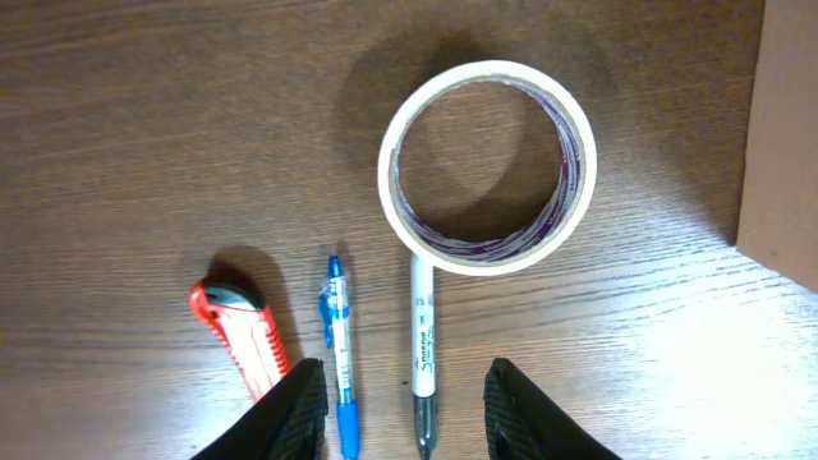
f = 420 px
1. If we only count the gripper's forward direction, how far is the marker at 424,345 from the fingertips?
Looks like 9.8cm.
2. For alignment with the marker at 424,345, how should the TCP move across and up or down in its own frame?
It's 0.8cm to the right and 7.7cm down in the gripper's frame.
